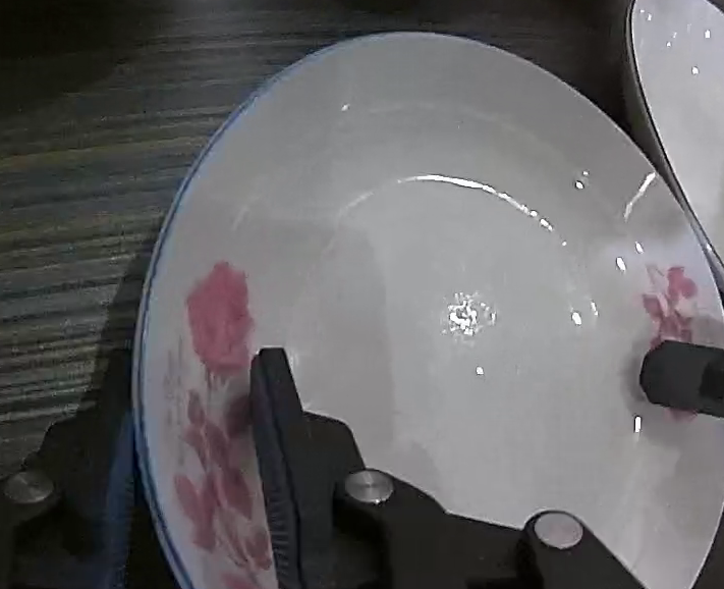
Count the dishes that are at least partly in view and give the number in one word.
Two
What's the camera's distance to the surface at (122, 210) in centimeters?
13.9 centimetres
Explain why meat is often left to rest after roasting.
Resting helps the meat hold on to its juices when it is cut.
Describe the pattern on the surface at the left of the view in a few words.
Thin, streaky stripes
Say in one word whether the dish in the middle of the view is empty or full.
Empty
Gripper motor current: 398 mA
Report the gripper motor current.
398 mA
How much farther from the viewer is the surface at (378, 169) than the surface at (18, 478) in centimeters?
8.5 centimetres
